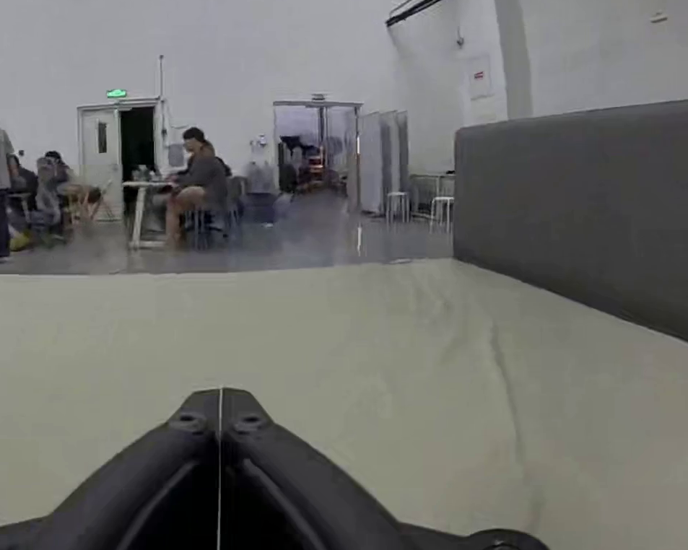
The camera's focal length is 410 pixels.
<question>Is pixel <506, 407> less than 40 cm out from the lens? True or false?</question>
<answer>false</answer>
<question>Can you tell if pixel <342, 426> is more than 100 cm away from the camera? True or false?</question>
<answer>false</answer>
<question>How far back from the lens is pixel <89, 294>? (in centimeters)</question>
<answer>around 104.0 cm</answer>
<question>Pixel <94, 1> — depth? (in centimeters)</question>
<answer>around 505.4 cm</answer>
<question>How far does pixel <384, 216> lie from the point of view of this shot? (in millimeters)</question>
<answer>around 7179 mm</answer>
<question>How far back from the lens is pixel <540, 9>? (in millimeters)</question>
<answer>around 6439 mm</answer>
